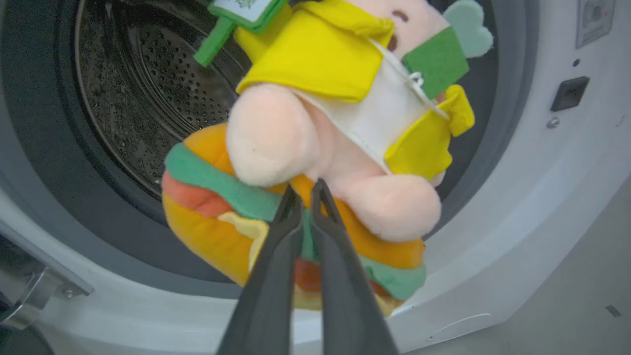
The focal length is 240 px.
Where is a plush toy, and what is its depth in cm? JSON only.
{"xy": [351, 110], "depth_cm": 9.4}
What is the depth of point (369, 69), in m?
0.09
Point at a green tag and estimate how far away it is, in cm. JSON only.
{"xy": [437, 59], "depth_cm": 9.3}
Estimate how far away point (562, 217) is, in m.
0.21
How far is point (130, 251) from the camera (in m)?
0.19
